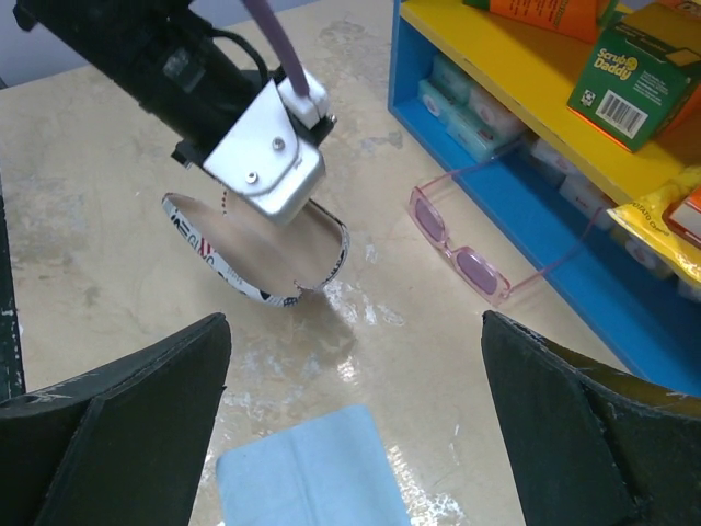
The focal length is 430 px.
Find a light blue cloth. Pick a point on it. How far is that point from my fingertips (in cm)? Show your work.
Where the fingertips would meet: pixel (355, 321), depth ≈ 14.9 cm
Light blue cloth: pixel (322, 471), depth ≈ 34.7 cm
Ahead = object depth − fingertip depth = 34.7 − 14.9 = 19.8 cm
Right of the fingertips ≈ -2.8 cm
Down from the fingertips ≈ 14.6 cm
Straight-line distance = √(ahead² + right² + down²) = √(19.8² + (-2.8)² + 14.6²) = 24.8 cm
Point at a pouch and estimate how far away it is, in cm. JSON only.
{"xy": [271, 262], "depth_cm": 35.8}
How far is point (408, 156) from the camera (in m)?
0.530
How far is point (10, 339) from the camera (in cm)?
40.6
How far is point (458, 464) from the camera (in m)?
0.350
